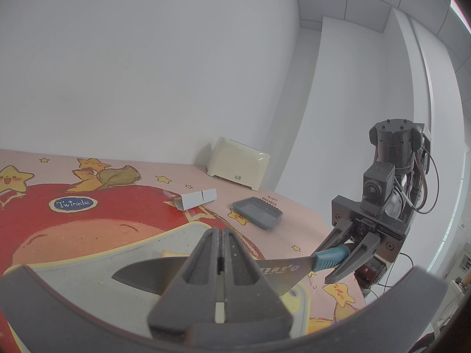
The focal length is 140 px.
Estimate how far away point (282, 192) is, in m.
1.329
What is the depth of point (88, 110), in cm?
23.5
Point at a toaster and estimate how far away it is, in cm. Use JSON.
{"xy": [236, 162], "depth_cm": 57.1}
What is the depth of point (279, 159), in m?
1.403
